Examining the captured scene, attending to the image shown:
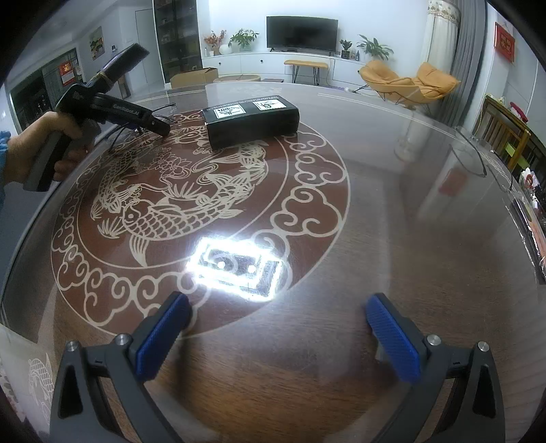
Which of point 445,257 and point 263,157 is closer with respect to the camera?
point 445,257

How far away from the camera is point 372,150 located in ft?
0.691

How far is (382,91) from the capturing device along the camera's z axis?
4.211 ft

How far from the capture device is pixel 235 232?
14.2 cm

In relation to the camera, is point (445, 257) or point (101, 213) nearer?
point (445, 257)

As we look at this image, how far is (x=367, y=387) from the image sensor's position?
81 mm

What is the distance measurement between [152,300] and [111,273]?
4.8 centimetres

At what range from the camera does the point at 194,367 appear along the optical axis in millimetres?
89

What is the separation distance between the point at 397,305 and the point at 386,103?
439 millimetres

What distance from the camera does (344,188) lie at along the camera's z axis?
168mm

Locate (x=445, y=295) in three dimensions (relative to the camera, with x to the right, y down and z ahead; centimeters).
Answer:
(12.1, 4.4, 10.8)

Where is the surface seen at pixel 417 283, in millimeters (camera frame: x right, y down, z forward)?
(96, 34, 115)

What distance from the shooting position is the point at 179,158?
0.659 ft

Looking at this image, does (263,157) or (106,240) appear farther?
(263,157)

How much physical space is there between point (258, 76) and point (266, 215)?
2912 mm

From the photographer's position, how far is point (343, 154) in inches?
7.87

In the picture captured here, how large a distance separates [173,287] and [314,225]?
0.102 m

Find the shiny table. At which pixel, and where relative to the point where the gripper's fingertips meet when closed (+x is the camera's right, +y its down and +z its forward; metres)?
(392,222), offset (0.092, -0.046, 0.018)
